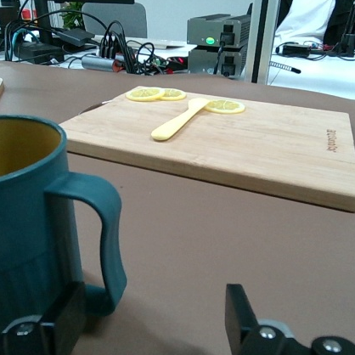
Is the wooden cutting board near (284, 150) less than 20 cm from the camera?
No.
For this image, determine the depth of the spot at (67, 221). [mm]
It's about 149 mm away.
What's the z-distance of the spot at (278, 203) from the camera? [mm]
286 mm or so.
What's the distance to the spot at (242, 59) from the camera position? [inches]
About 29 in from the camera.
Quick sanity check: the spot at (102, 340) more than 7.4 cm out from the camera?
Yes.
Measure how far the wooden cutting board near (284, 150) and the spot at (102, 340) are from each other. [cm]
~26 cm
